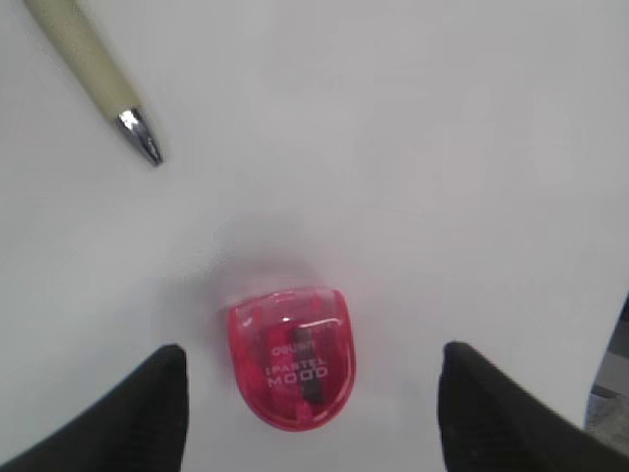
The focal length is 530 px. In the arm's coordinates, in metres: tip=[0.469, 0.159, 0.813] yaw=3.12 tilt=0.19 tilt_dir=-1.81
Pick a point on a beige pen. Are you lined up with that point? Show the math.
Beige pen: at (62, 18)
Going straight down, the gripper lands at: (308, 334)
Offset right in the image ≈ -0.065 m
Offset up in the image ≈ 0.085 m
Image right, in the arm's axes = (cos(yaw), sin(yaw)) = (cos(3.12), sin(3.12)) = (-1.000, 0.022)
Image up, in the arm's axes = (-sin(yaw), cos(yaw)) = (-0.022, -1.000)
Move = offset right × image right + offset up × image up = -0.065 × (-1.000, 0.022) + 0.085 × (-0.022, -1.000) = (0.063, -0.086) m
Target = tip + move = (0.469, 0.159) + (0.063, -0.086) = (0.532, 0.073) m
Length of the move = √(0.063² + (-0.086)²) = 0.107 m
Lined up (within 0.02 m)? 0.107 ≥ 0.02, so no
